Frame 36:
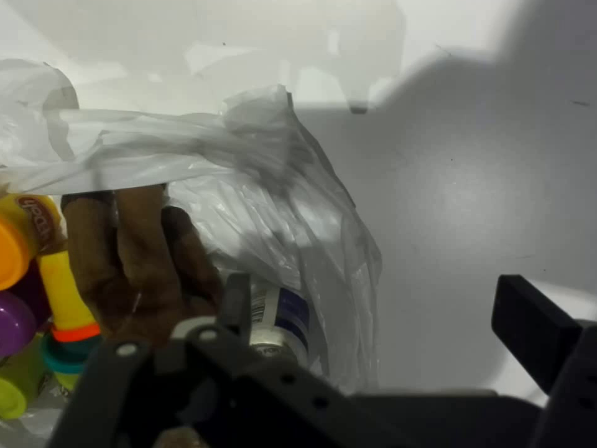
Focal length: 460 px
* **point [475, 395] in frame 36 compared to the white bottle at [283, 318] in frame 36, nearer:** point [475, 395] in frame 36
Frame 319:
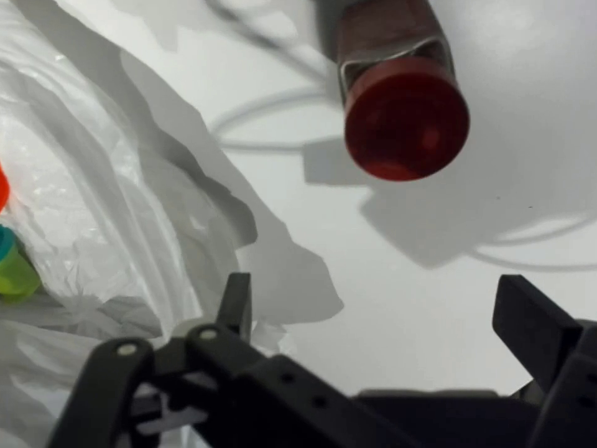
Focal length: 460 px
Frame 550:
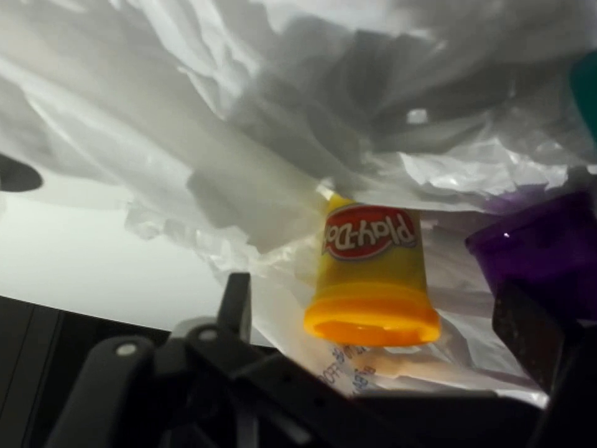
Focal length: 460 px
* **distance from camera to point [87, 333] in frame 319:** 40.9 centimeters
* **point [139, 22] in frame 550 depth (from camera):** 12.0 centimeters
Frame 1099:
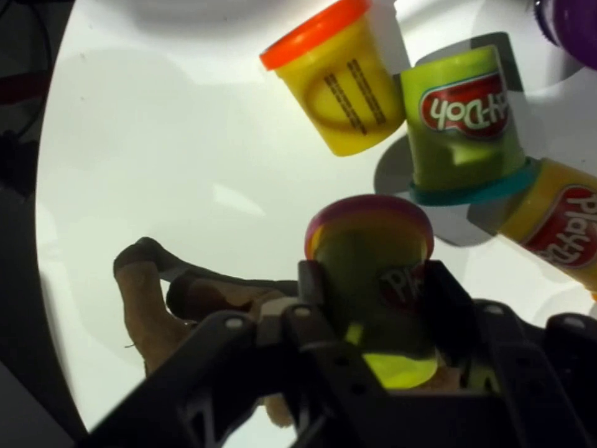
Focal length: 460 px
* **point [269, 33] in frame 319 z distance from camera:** 25.1 centimeters
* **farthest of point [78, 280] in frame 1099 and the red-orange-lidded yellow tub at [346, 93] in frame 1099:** point [78, 280] in frame 1099
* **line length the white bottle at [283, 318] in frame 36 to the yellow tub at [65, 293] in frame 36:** 13.6 centimeters
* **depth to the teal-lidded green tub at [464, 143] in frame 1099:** 17.5 centimeters
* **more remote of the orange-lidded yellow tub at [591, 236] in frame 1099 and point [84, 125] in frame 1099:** point [84, 125] in frame 1099
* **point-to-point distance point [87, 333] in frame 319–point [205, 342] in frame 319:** 35.0 centimeters
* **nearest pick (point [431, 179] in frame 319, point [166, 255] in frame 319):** point [166, 255] in frame 319
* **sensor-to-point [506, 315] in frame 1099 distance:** 12.7 centimeters
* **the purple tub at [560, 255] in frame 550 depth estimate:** 14.1 centimeters
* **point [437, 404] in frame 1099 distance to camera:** 9.3 centimeters
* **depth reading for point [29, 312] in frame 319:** 38.2 centimeters
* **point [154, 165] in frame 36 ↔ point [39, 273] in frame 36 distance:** 11.8 centimeters
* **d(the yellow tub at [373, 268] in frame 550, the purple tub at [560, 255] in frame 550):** 5.6 centimeters
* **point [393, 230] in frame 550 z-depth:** 15.8 centimeters
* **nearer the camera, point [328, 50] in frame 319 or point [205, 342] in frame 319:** point [205, 342] in frame 319
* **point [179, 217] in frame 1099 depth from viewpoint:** 29.2 centimeters
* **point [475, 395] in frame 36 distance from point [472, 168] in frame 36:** 20.2 centimeters
